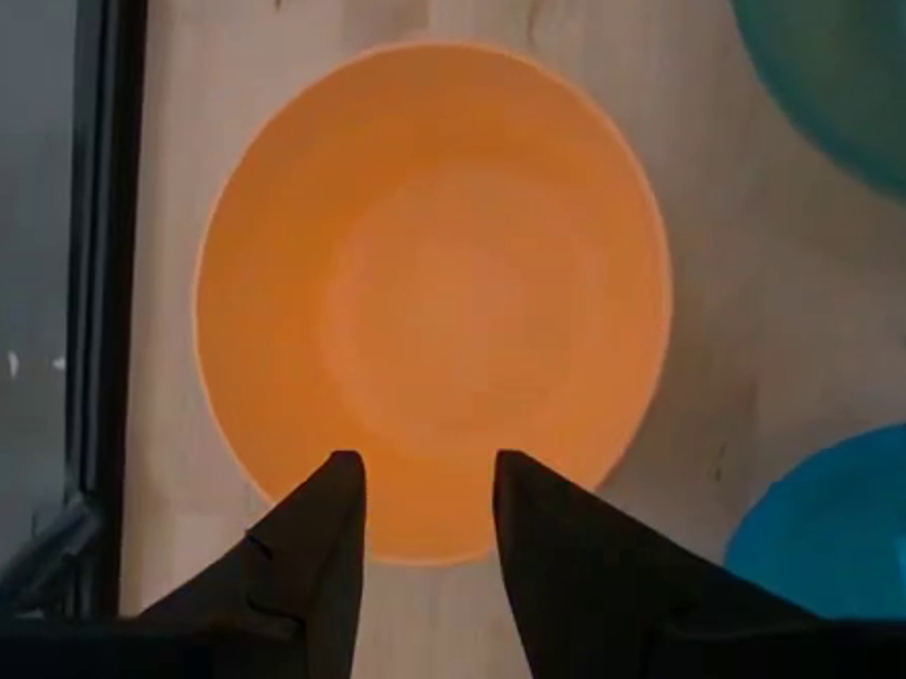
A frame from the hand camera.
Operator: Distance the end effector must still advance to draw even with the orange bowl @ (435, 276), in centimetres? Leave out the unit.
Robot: 17.6
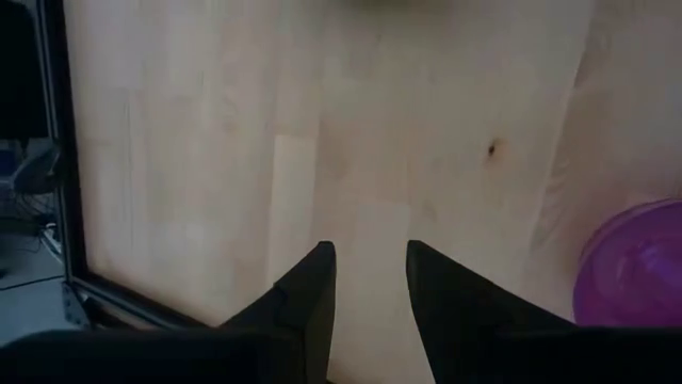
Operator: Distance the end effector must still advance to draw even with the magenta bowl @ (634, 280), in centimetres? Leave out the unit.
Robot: 8.8
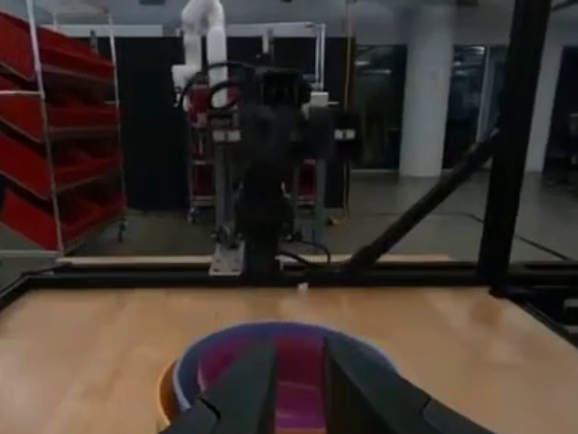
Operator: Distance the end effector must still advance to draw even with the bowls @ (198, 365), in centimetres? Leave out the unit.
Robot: 19.6
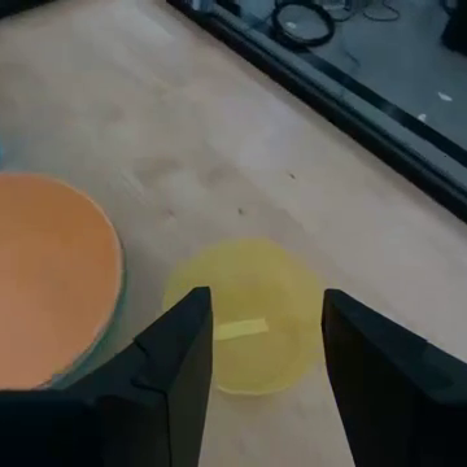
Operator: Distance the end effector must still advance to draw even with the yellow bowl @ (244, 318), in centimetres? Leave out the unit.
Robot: 20.2
